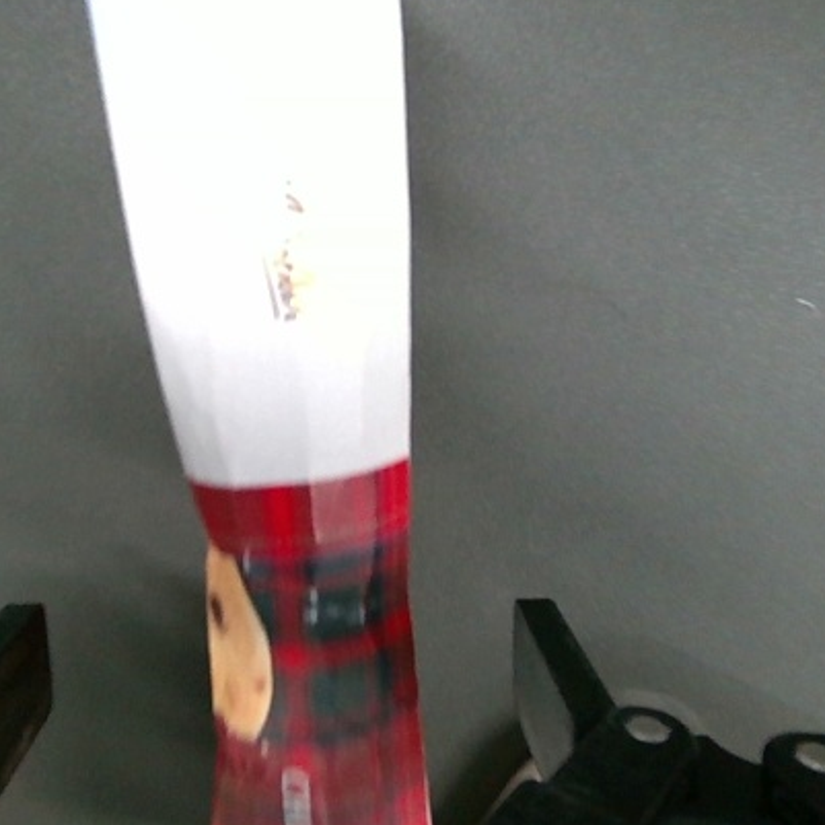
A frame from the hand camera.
### In the picture from the camera on the wrist, what's the up/down difference between the box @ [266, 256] and the gripper's direction line, in cm?
up 7.4

